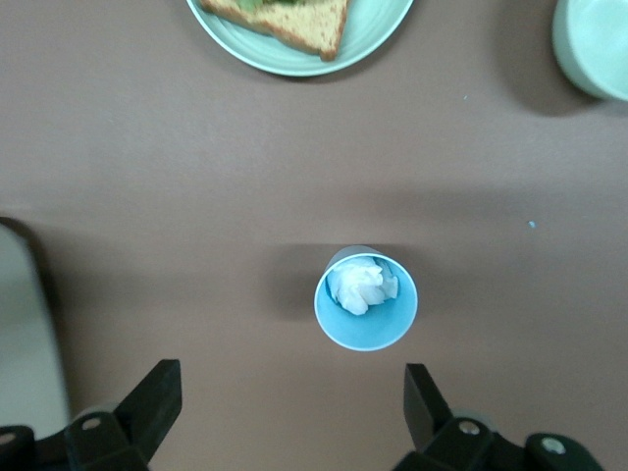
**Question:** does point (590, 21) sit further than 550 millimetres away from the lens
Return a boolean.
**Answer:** False

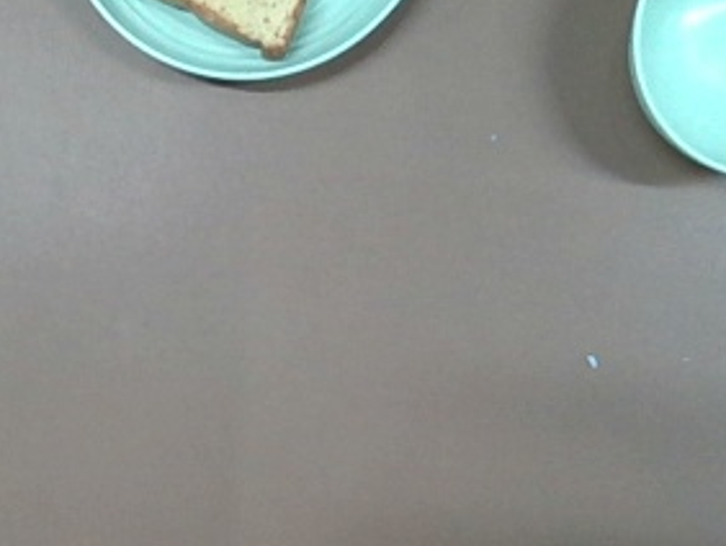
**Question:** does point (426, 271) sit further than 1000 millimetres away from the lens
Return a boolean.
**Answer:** False

